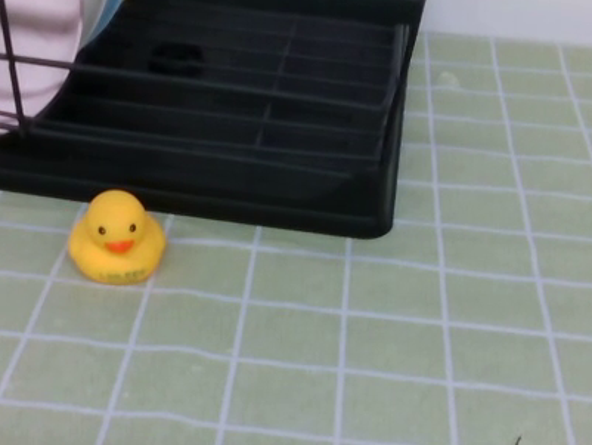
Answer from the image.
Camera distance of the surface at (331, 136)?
In this image, the depth of the surface at (331, 136) is roughly 523 millimeters.
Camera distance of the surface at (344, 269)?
In this image, the depth of the surface at (344, 269) is roughly 467 millimeters.
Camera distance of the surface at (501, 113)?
In this image, the depth of the surface at (501, 113) is roughly 617 millimeters.
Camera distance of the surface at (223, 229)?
In this image, the depth of the surface at (223, 229) is roughly 483 millimeters.
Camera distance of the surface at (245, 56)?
In this image, the depth of the surface at (245, 56) is roughly 597 millimeters.
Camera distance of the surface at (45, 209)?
In this image, the depth of the surface at (45, 209) is roughly 480 millimeters.
